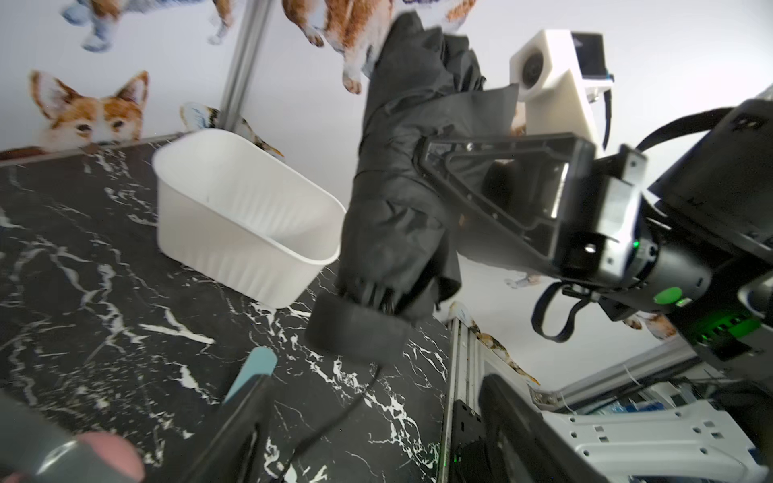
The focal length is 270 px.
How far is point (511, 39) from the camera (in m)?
0.448
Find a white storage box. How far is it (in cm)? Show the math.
Location: (259, 268)
Opposite edges: (209, 277), (271, 156)
Size in pixels = √((271 - 209)² + (277 - 156)²) = 136 px
True size ≈ 19.1 cm
Depth = focal length · true size / size in pixels = 270 · 19.1 / 136 = 37.9 cm
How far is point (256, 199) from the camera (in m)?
0.460
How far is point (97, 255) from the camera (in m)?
0.332
